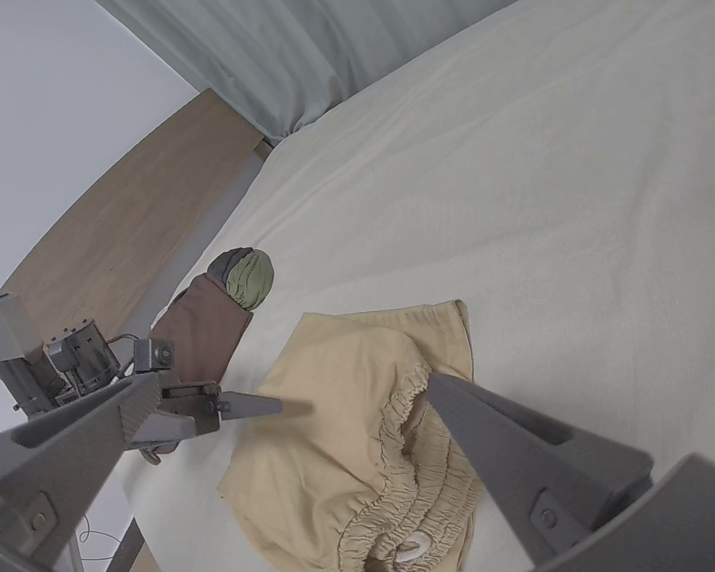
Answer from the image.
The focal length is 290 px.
Input: What depth does the camera see the spot at pixel 350,472 at?
1. 9.1 in
2. 54.4 in
3. 30.0 in
4. 16.5 in
Output: 1.
Input: What's the range from the camera to the spot at pixel 235,43?
1. 35.7 in
2. 21.6 in
3. 59.0 in
Output: 1.
Input: quick check: the spot at pixel 372,44 or the spot at pixel 229,425 closer to cam?
1. the spot at pixel 372,44
2. the spot at pixel 229,425
Output: 2.
Input: What's the distance from my viewpoint to the spot at pixel 349,401?
1. 10.7 in
2. 22.8 in
Output: 1.
Input: What's the additional depth of the spot at pixel 191,92 compared with the spot at pixel 113,120?
1. 7.3 in
2. 11.6 in
Output: 2.
Input: Estimate how far the spot at pixel 349,401 lies from the spot at pixel 372,44 in the physical scene.
1. 69.5 in
2. 21.2 in
3. 46.7 in
4. 31.5 in
Output: 3.
